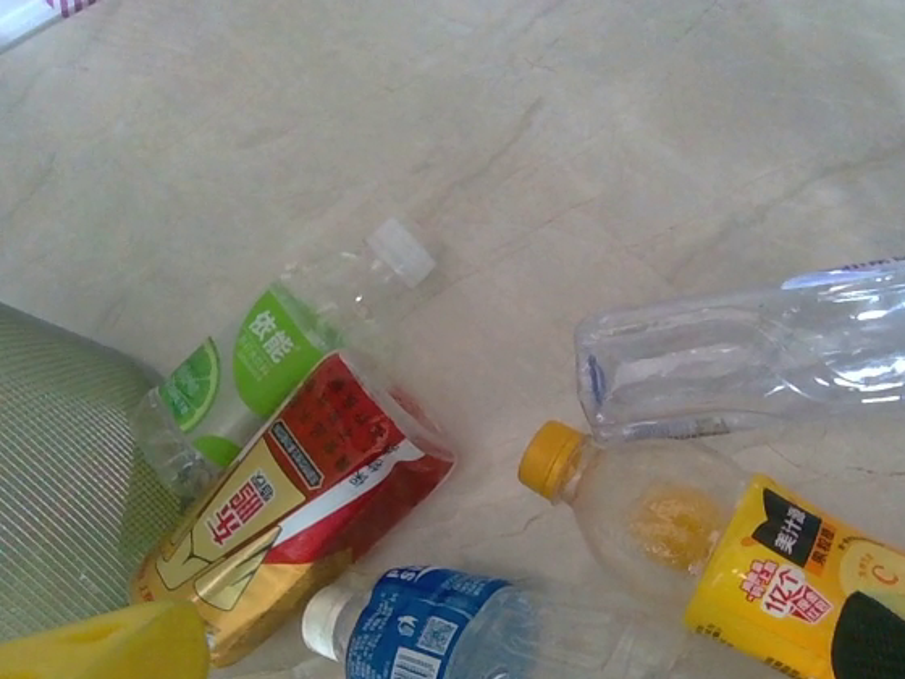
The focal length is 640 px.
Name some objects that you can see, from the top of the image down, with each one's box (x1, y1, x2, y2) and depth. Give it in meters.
- plastic bottle with green label: [134, 218, 435, 500], 0.285 m
- metal mesh basket: [0, 304, 179, 640], 0.270 m
- red and gold snack package: [131, 352, 454, 666], 0.249 m

